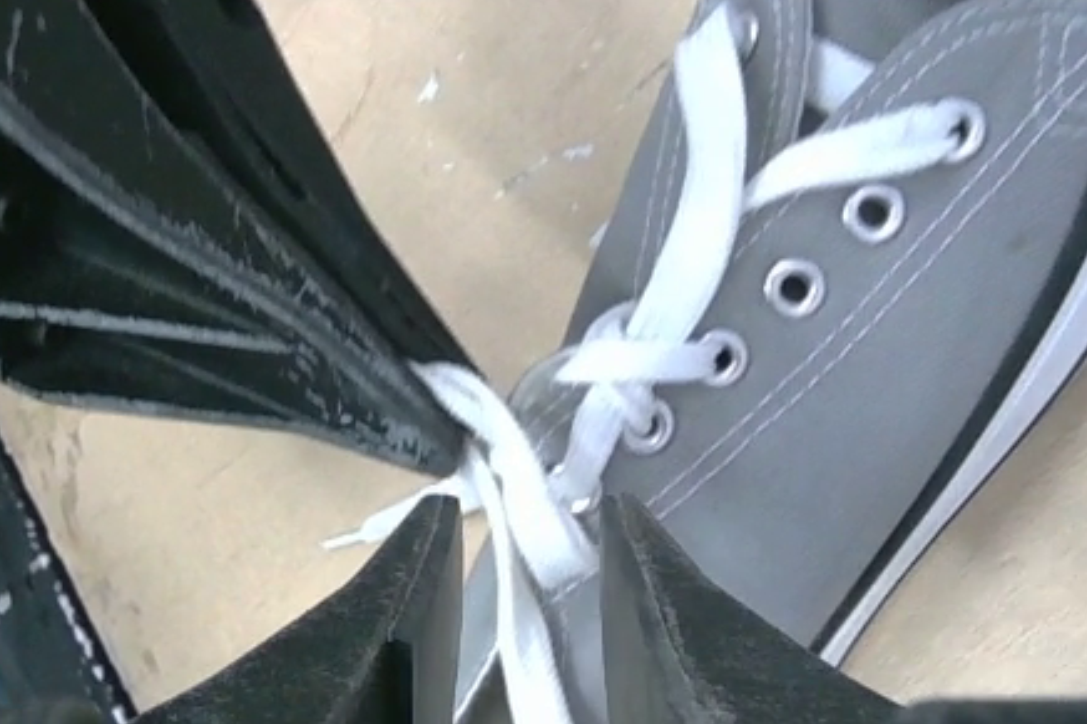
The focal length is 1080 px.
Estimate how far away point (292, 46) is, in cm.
32.1
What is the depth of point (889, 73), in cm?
16.1
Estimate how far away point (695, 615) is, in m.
0.098
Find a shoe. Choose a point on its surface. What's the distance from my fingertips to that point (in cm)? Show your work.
Where the fingertips would meet: at (528, 514), depth ≈ 15.0 cm
Shoe: at (934, 130), depth ≈ 15.8 cm
Ahead = object depth - fingertip depth = 15.8 - 15.0 = 0.8 cm
Right of the fingertips ≈ 5.9 cm
Down from the fingertips ≈ -5.5 cm
Straight-line distance = sqrt(ahead^2 + right^2 + down^2) = sqrt(0.8^2 + 5.9^2 + (-5.5)^2) = 8.1 cm
